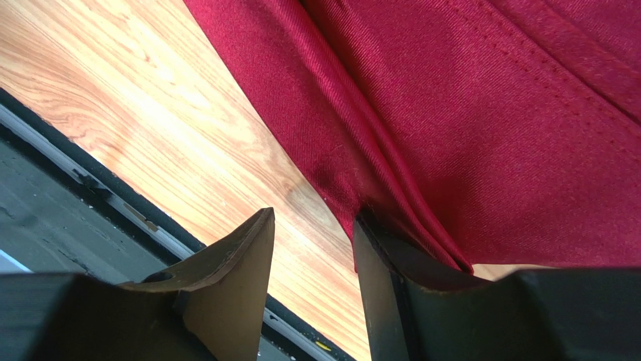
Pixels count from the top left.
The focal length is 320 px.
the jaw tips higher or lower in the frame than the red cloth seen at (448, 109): lower
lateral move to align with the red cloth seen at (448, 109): 5 centimetres right
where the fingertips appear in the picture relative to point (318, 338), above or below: above
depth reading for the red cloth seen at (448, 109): 12 centimetres
